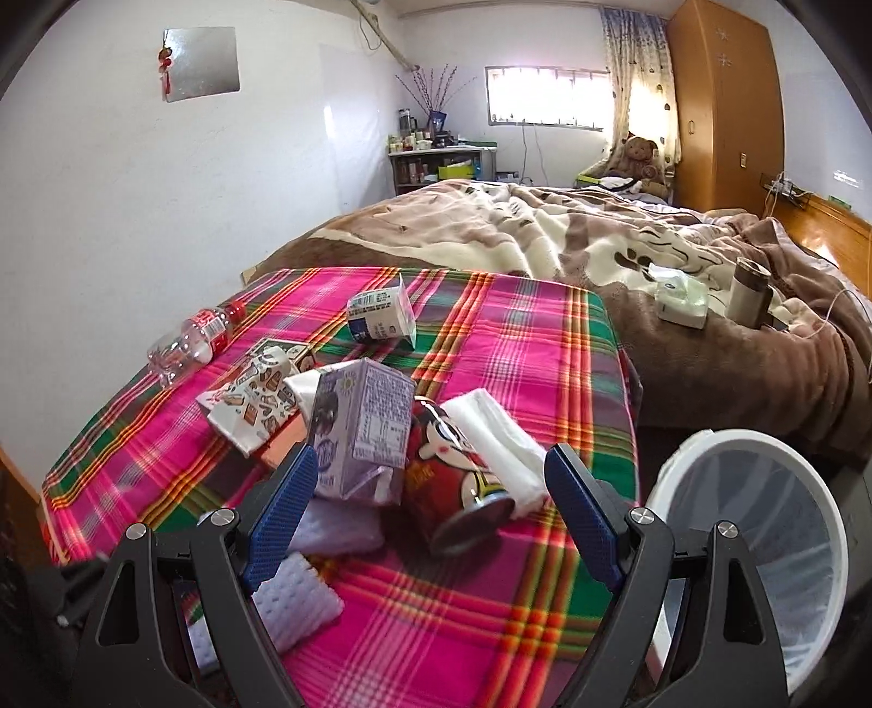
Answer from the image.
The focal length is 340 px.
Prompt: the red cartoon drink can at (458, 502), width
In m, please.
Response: My estimate is 0.046 m.

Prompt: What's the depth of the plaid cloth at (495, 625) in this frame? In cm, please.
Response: 12.8 cm or so.

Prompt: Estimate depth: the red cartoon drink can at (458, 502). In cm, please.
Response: Its depth is about 14.5 cm.

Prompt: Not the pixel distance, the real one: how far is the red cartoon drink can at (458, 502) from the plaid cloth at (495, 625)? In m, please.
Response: 0.073 m or so.

